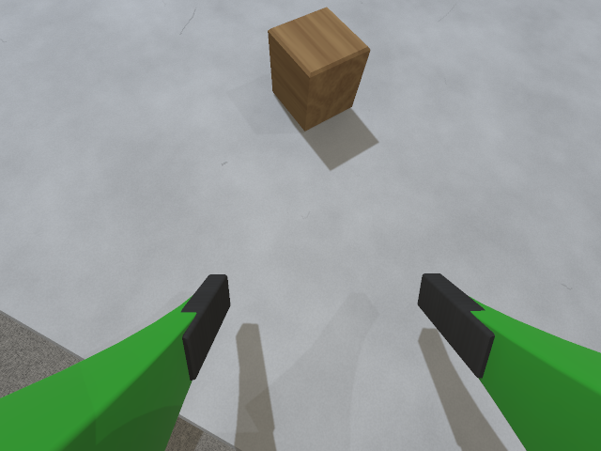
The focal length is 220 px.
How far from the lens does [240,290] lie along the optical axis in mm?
111

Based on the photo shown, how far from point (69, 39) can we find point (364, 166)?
227 mm

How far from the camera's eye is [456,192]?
0.134 metres

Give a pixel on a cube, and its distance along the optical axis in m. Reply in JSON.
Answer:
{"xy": [315, 66], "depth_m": 0.108}

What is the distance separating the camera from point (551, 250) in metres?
0.125

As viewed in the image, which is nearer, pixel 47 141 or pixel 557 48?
pixel 47 141

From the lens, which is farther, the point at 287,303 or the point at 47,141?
the point at 47,141

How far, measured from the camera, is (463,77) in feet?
0.543

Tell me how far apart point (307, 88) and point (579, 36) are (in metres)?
0.260

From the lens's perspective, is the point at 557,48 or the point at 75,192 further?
the point at 557,48

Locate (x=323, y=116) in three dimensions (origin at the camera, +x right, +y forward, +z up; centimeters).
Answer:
(1.5, 14.0, 6.8)

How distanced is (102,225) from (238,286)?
0.080 m

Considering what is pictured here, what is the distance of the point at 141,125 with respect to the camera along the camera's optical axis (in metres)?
0.139

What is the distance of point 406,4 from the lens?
0.190 m

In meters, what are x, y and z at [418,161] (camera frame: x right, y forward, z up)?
(0.074, 0.140, 0.041)

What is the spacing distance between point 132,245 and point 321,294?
0.100 metres

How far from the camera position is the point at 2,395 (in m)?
0.810

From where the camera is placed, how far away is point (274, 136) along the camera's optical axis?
0.141 meters
